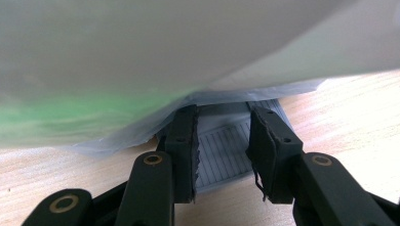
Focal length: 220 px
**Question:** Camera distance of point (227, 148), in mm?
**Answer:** 102 millimeters

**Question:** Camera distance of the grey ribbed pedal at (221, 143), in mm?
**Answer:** 104 millimeters

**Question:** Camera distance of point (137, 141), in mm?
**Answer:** 108 millimeters

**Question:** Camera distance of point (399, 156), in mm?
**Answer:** 122 millimeters

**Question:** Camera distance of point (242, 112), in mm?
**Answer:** 113 millimeters

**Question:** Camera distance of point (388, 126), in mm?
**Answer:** 132 millimeters

